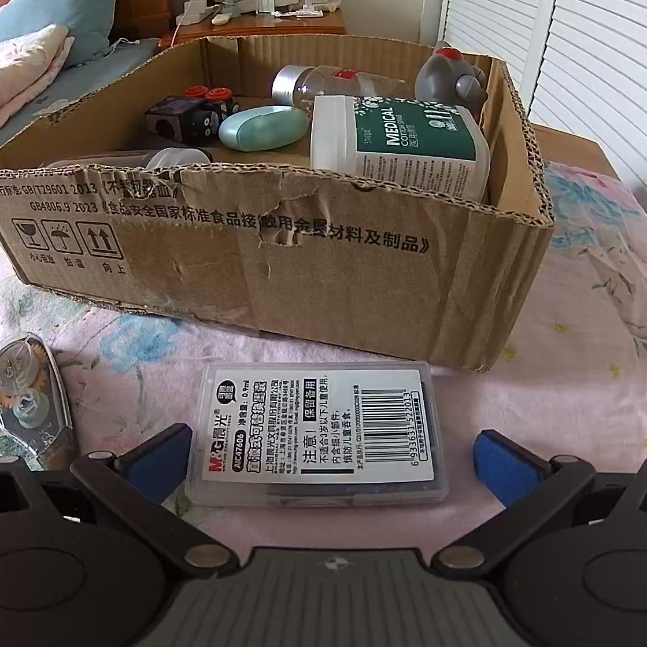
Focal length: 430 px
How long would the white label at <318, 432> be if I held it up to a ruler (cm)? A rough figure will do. 8cm
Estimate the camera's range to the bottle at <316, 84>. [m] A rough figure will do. 0.25m
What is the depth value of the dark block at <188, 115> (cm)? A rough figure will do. 25cm
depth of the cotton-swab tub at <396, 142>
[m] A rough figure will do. 0.18m
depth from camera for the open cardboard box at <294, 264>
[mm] 143mm
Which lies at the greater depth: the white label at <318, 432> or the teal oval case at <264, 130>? The teal oval case
